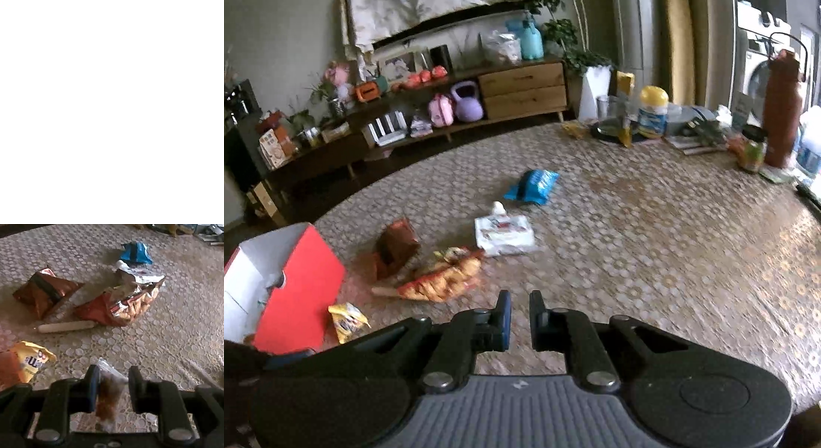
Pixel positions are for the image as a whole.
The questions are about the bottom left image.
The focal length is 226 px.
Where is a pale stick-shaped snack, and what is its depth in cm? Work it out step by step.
Location: (65, 327)
Endpoints: (37, 329), (97, 323)
Size in pixels = sqrt((97 - 37)^2 + (329 - 323)^2) = 60 px
Real size ≈ 8.6 cm
Distance = focal length * real size / size in pixels = 226 * 8.6 / 60 = 32.4 cm
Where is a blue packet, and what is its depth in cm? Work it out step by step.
Location: (135, 253)
Endpoints: (121, 253), (147, 252)
Size in pixels = sqrt((147 - 121)^2 + (253 - 252)^2) = 26 px
Real size ≈ 5.8 cm
Distance = focal length * real size / size in pixels = 226 * 5.8 / 26 = 50.4 cm
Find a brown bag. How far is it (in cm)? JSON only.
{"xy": [44, 293], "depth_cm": 31.7}
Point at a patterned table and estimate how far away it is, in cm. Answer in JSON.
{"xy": [210, 309], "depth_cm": 40.9}
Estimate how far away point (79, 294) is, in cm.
38.8
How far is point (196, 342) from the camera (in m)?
0.34
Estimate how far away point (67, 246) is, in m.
0.52
